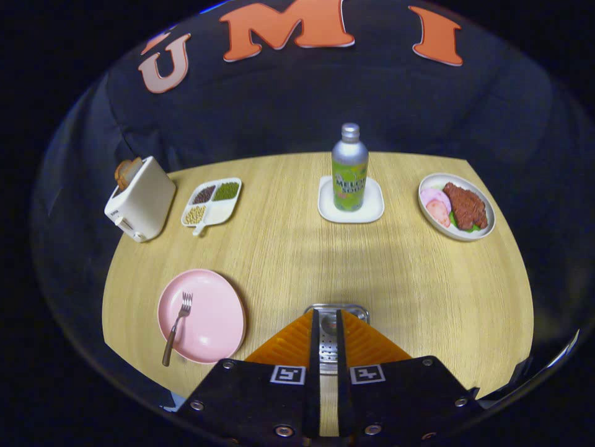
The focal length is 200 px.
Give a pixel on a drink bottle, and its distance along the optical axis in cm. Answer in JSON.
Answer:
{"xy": [349, 167], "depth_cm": 29.3}

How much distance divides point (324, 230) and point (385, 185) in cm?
19.4

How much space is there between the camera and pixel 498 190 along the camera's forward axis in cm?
51.9

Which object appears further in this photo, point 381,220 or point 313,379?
point 381,220

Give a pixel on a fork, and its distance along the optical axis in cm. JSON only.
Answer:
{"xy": [185, 311], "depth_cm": 31.6}

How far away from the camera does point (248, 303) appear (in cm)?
31.8

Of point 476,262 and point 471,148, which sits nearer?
point 476,262

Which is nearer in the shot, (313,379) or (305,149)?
(313,379)

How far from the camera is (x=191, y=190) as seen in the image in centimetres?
56.5

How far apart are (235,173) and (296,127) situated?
246mm

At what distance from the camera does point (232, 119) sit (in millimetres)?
573

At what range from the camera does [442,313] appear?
0.756 ft

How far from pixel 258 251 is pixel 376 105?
0.528 metres

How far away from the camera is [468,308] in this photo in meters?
0.218

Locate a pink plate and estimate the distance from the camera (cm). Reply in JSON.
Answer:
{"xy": [211, 310], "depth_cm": 31.3}

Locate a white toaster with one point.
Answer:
(142, 198)

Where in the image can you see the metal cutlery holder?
[328,351]

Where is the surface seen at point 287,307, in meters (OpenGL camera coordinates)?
(-0.020, -0.153, -0.303)

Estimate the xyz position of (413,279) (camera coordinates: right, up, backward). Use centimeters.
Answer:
(18.8, -10.6, -28.3)

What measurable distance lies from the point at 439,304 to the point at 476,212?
0.230 meters

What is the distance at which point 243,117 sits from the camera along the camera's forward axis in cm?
56.0

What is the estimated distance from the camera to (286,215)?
0.427 m
